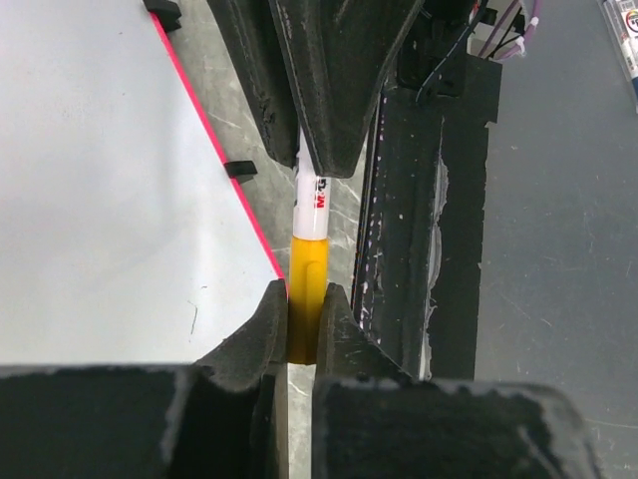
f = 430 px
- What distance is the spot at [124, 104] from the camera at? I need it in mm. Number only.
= 316
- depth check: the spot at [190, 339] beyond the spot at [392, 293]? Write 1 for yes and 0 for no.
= 0
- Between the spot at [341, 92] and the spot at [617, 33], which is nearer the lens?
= spot at [341, 92]
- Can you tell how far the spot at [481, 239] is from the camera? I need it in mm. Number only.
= 419
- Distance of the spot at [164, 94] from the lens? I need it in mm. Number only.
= 341
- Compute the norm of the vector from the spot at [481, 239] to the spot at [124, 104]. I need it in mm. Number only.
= 334
